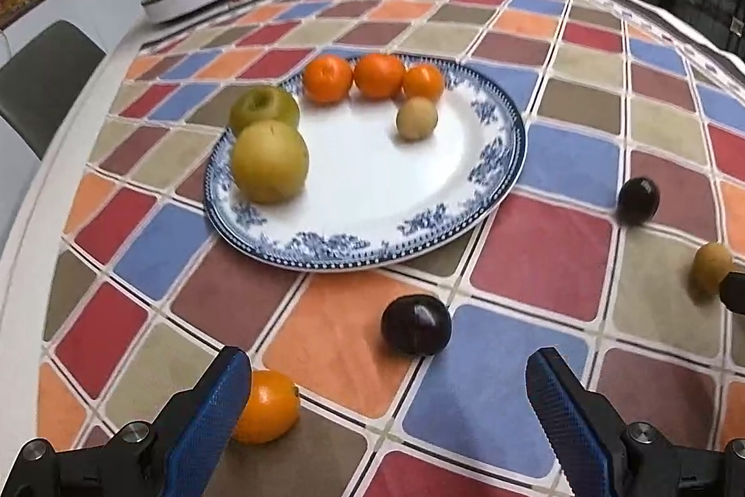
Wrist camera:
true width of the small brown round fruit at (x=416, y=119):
2.7 centimetres
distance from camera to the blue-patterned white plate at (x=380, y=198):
23.1 centimetres
